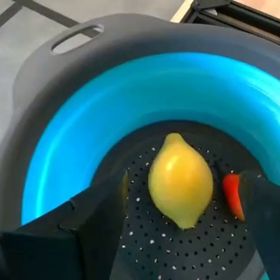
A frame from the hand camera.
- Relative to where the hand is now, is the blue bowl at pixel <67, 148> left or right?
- left
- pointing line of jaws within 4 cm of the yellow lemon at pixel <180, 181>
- yep
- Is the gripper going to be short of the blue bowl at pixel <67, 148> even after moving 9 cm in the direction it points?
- nope
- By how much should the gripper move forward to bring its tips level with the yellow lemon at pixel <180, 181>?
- about 4.0 cm
